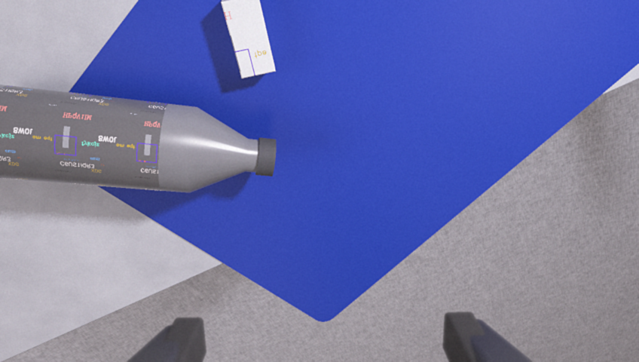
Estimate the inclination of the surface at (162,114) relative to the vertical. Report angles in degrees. roughly 19°
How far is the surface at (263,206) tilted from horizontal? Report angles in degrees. roughly 0°
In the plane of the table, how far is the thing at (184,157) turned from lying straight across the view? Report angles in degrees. roughly 10°
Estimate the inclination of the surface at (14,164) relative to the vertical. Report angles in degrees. roughly 77°
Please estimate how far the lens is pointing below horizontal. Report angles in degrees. roughly 60°
